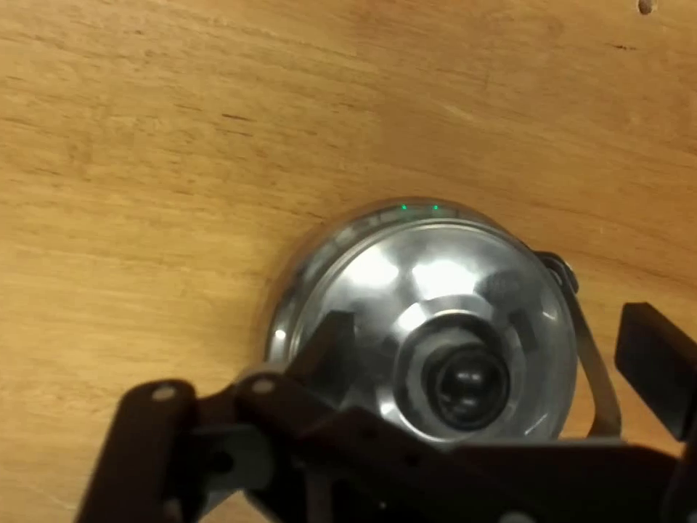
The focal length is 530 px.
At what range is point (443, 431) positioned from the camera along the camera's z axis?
160 millimetres

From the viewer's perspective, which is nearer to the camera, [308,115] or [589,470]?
[589,470]

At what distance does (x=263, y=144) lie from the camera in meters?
0.228

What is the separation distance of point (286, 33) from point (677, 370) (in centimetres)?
19.3

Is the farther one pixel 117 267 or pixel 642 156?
pixel 642 156

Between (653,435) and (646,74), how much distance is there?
7.49 inches

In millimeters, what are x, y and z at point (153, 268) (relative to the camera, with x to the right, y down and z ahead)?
(-78, 3, 220)

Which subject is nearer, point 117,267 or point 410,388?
point 410,388

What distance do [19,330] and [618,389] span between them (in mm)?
273

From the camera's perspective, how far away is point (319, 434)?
95 mm

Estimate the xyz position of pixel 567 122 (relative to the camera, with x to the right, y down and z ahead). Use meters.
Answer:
(0.109, -0.069, 0.258)

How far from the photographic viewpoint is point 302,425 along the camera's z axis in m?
0.101

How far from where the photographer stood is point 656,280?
0.272 meters

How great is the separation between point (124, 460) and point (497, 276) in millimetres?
121

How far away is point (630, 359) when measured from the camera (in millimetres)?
150

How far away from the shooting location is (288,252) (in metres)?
0.231

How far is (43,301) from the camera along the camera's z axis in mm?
212
